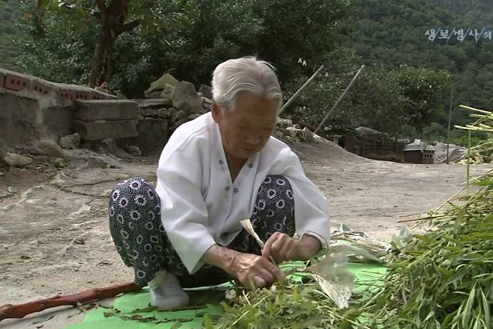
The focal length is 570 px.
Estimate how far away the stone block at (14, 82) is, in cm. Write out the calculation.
Opposite edges: (4, 75), (29, 82)
Real size ≈ 23.2 cm
Size in pixels = √((29 - 4)² + (82 - 75)²) = 26 px
Distance from the camera = focal length · real size / size in pixels = 570 · 23.2 / 26 = 508.6 cm
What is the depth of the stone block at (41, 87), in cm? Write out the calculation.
Opposite edges: (31, 81), (50, 91)
Real size ≈ 20.2 cm
Size in pixels = √((50 - 31)² + (91 - 81)²) = 21 px
Distance from the camera = focal length · real size / size in pixels = 570 · 20.2 / 21 = 548.3 cm
